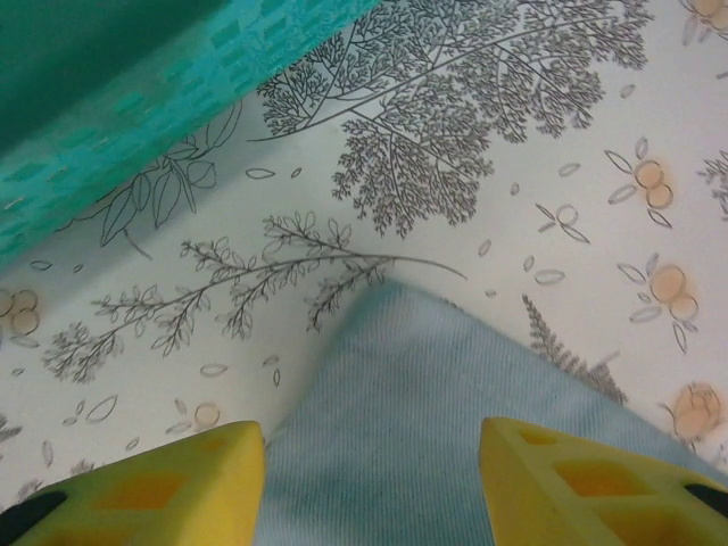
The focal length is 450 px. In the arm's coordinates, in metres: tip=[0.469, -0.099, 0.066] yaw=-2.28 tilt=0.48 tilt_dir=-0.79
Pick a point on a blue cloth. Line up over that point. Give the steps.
Blue cloth: at (372, 463)
Going straight down, the gripper lands at: (364, 390)
Gap right in the image ≈ 0.002 m
Gap up in the image ≈ -0.024 m
Image right, in the arm's axes = (cos(yaw), sin(yaw)) = (cos(-2.28), sin(-2.28)) = (-0.651, -0.759)
Image up, in the arm's axes = (-sin(yaw), cos(yaw)) = (0.759, -0.651)
Move = gap right × image right + gap up × image up = 0.002 × (-0.651, -0.759) + (-0.024) × (0.759, -0.651) = (-0.020, 0.014) m
Target = tip + move = (0.469, -0.099) + (-0.020, 0.014) = (0.449, -0.085) m
Distance to move = √((-0.020)² + 0.014²) = 0.024 m
Lined up already (within 0.02 m)? 0.024 ≥ 0.02, so no
